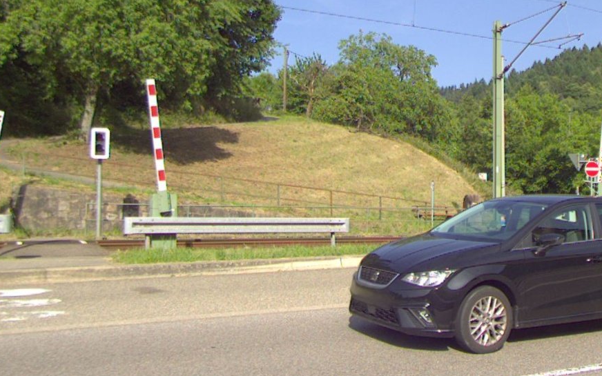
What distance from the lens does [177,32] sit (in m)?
26.4

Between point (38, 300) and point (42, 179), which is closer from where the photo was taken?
point (38, 300)

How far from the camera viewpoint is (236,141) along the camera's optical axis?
113ft

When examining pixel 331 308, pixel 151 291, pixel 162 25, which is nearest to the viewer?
pixel 331 308

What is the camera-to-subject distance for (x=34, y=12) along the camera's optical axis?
991 inches

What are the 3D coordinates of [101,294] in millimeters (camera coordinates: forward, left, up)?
(9064, 2534, -1318)

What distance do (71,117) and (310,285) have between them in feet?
70.6

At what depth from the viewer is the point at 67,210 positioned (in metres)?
21.2

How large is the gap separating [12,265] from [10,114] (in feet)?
77.7

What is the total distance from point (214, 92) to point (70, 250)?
35.5 m

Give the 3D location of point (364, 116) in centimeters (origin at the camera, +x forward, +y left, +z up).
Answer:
(5398, -518, 553)

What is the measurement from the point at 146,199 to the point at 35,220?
10.4 ft

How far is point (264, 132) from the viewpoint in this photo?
3808 centimetres

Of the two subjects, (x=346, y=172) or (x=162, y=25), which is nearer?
(x=162, y=25)

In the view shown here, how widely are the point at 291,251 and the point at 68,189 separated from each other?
36.2ft

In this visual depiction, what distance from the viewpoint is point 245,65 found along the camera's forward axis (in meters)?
45.2

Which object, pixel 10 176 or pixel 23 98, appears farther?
pixel 23 98

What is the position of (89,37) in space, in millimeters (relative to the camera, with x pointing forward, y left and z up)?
(24034, 7111, 4937)

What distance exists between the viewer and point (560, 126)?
2840 inches

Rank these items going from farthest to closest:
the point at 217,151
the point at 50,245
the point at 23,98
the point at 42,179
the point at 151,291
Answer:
the point at 23,98
the point at 217,151
the point at 42,179
the point at 50,245
the point at 151,291

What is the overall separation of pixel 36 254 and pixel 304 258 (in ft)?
16.2

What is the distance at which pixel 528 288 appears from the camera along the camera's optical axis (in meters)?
6.35

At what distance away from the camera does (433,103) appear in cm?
5586
